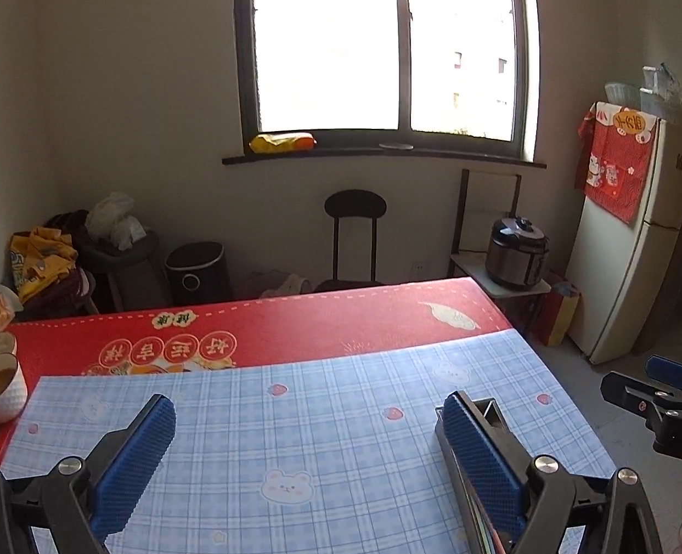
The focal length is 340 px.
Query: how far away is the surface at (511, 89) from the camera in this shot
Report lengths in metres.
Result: 1.45 m
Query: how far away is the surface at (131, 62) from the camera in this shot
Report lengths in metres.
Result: 0.93 m
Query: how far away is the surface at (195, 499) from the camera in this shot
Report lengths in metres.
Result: 0.32 m
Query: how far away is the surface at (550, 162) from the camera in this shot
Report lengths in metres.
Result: 1.50 m
